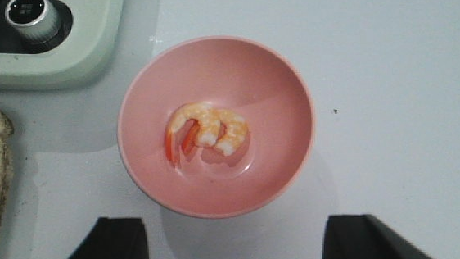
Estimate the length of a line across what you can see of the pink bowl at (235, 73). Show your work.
Real span ≈ 13.3 cm
Edges: (118, 127), (313, 127)
Apparent span = 313 − 118 = 195 px
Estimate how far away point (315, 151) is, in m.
0.324
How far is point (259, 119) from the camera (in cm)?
32.0
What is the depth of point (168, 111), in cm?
32.1
